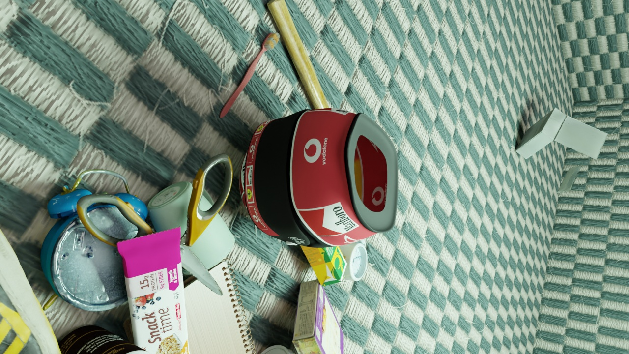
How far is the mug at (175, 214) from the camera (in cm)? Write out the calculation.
Opposite edges: (155, 194), (231, 251)
Real span ≈ 12.9 cm
Span in pixels = √((231 - 155)² + (251 - 194)²) = 95 px
Focal length ≈ 450 px
Depth = focal length × real span / span in pixels = 450 × 12.9 / 95 = 61.1 cm
